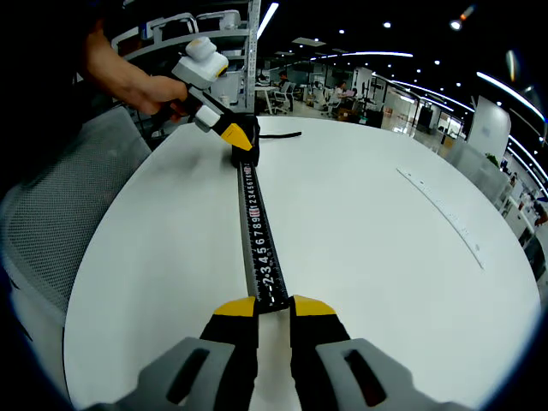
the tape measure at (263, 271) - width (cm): 2.8
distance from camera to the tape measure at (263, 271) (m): 0.138
